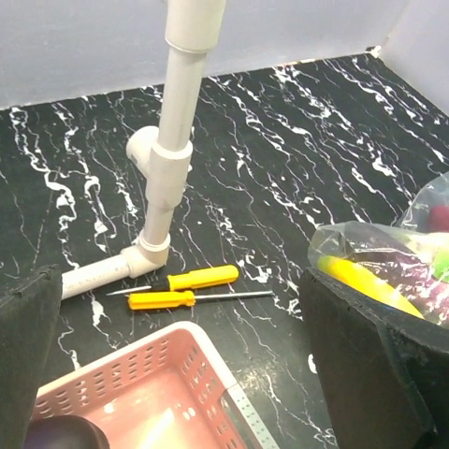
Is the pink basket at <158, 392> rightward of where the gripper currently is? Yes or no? no
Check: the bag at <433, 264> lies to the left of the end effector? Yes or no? no
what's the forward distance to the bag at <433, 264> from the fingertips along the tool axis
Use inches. About 5.2 in along the axis.
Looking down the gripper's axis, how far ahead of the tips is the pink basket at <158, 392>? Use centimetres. 3.9 cm ahead.
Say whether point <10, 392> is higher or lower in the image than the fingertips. Point <10, 392> is lower in the image.
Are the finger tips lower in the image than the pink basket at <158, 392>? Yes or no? No.
